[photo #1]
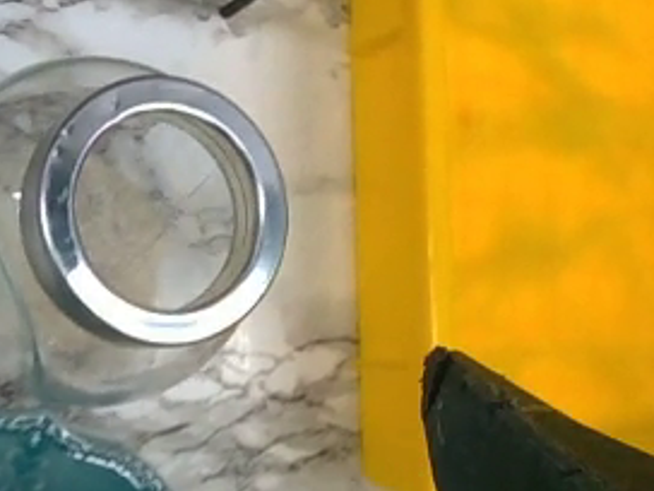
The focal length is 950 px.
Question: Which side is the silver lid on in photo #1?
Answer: left

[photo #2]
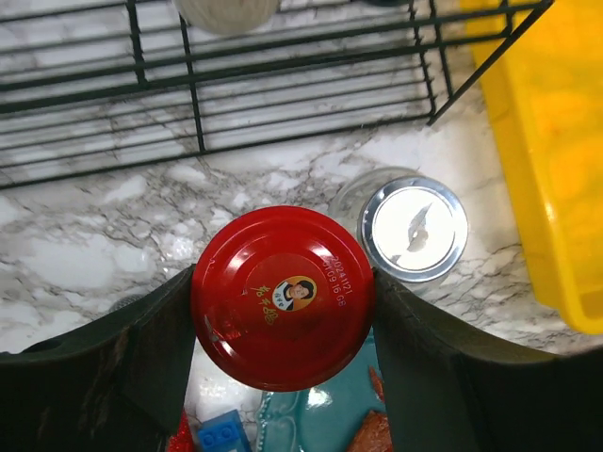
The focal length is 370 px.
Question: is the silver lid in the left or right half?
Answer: right

